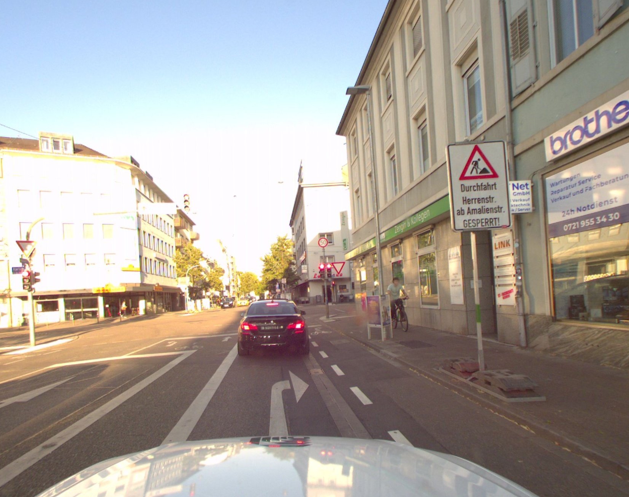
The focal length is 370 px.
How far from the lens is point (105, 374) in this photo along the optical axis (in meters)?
7.18

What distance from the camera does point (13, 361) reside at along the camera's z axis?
405 inches

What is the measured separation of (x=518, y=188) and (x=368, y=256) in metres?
11.9

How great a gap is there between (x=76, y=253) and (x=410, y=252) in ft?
112

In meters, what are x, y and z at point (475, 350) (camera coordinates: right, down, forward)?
(3.29, 2.10, 7.81)

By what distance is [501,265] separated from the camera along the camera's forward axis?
8638 millimetres

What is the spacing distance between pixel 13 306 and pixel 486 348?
1551 inches

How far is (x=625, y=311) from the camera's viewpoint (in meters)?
6.51

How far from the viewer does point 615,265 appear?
790 cm

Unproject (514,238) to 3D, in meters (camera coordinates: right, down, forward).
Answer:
(4.03, -0.15, 8.11)

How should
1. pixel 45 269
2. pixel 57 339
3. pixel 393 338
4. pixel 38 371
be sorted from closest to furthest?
pixel 38 371 < pixel 393 338 < pixel 57 339 < pixel 45 269

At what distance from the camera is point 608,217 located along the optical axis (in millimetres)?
6179

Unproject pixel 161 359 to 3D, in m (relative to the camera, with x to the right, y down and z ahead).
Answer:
(-3.98, 2.83, 8.96)

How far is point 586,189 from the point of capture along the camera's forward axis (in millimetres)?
6614

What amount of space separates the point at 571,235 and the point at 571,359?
239cm

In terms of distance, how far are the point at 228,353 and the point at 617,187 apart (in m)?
8.62

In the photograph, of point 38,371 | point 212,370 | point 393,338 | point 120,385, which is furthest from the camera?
point 393,338

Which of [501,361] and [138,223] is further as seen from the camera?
[138,223]

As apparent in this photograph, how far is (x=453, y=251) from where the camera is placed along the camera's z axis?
10.8 m

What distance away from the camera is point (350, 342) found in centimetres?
1089

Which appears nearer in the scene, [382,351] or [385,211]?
[382,351]

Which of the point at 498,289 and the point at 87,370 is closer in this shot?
the point at 87,370

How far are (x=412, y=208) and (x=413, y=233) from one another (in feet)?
2.87
